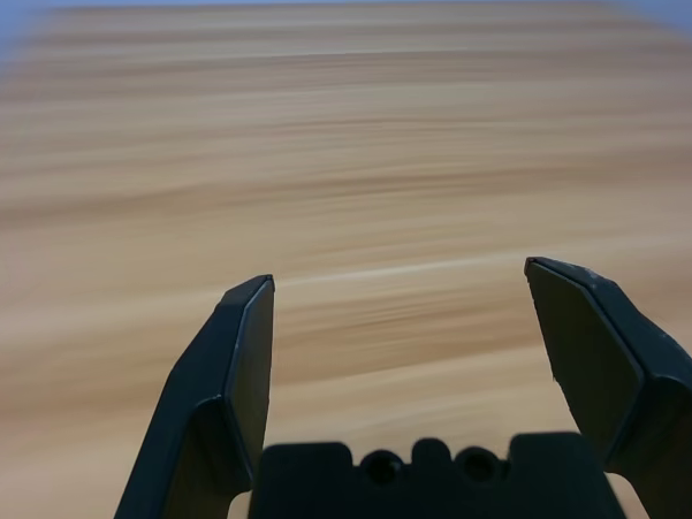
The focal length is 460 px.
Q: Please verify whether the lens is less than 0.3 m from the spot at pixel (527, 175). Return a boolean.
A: False
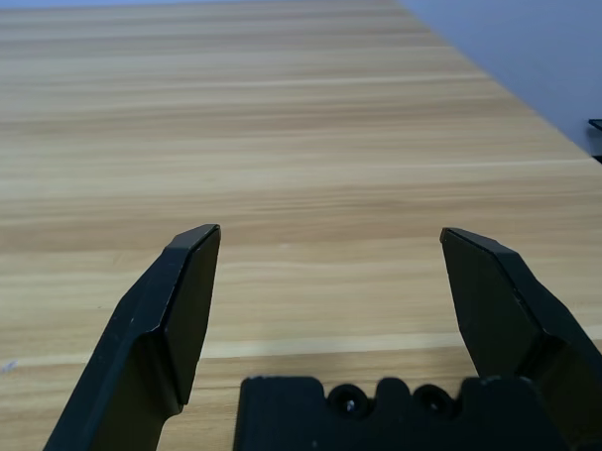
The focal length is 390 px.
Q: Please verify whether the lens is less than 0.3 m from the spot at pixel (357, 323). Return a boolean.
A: True
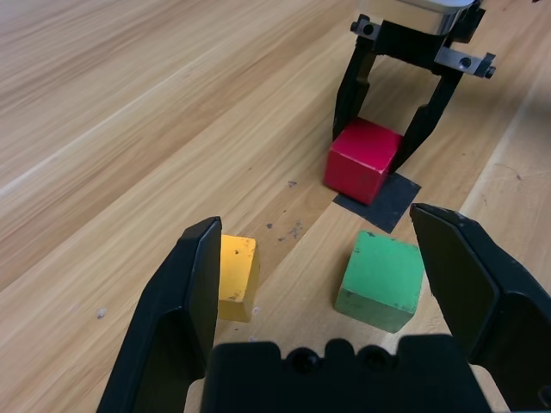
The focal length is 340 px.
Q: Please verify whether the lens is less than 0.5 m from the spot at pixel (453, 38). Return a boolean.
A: True
